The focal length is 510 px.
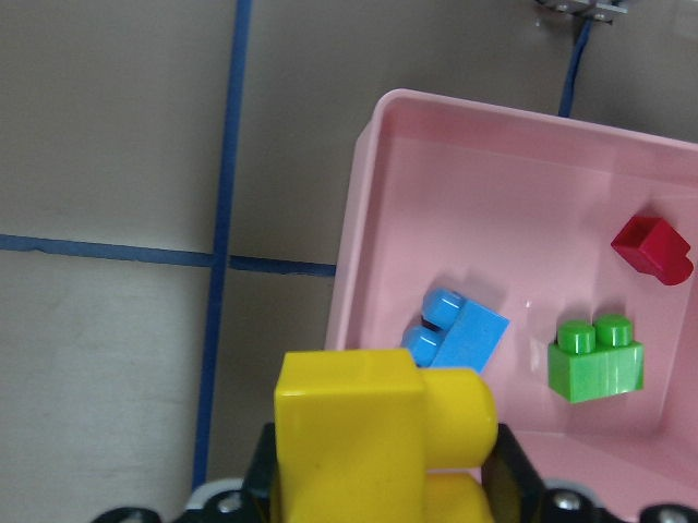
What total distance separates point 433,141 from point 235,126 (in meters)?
0.142

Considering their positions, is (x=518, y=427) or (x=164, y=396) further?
(x=518, y=427)

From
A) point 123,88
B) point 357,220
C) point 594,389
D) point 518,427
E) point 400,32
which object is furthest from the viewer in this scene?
point 518,427

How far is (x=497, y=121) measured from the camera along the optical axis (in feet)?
0.952

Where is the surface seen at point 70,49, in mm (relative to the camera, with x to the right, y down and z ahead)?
(-184, -140, 330)

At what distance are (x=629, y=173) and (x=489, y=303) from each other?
0.149 m

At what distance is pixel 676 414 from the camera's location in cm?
42.7

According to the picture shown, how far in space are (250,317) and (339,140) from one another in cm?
14.5

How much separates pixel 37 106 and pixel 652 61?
450 millimetres

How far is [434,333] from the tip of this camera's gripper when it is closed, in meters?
0.217

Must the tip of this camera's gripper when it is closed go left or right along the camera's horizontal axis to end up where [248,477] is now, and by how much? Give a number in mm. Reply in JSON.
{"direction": "left", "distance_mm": 38}

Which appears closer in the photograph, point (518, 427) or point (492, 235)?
point (492, 235)

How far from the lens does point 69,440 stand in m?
0.366

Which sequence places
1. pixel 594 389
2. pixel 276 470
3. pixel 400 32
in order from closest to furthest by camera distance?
pixel 276 470
pixel 400 32
pixel 594 389

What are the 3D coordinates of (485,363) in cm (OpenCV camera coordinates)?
(9.8, 7.3, 37.1)

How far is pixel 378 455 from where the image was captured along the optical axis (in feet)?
0.405

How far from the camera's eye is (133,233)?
1.158 feet

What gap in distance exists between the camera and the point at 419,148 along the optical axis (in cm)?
37.2

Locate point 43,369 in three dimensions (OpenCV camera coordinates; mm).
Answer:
(-218, 75, 356)

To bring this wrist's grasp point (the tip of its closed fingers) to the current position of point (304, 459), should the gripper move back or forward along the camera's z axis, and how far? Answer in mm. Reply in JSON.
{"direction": "back", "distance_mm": 37}

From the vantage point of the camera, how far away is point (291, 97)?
356mm

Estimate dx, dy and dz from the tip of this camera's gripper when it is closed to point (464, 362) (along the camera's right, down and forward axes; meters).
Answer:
(0.069, 0.014, 0.208)

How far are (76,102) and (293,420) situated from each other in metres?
0.308

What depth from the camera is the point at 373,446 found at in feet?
0.404

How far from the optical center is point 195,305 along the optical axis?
367 mm

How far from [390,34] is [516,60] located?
0.319ft
